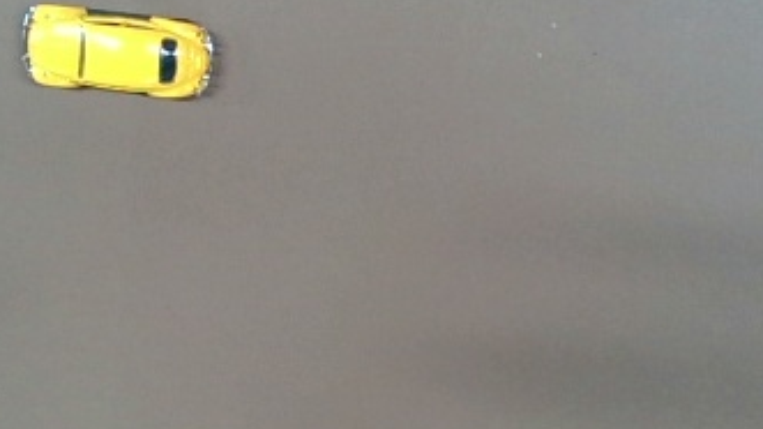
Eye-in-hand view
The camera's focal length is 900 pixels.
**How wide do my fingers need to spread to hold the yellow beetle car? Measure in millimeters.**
~45 millimetres

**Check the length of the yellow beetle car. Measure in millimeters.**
~111 millimetres

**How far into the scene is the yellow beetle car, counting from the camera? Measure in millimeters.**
~511 millimetres

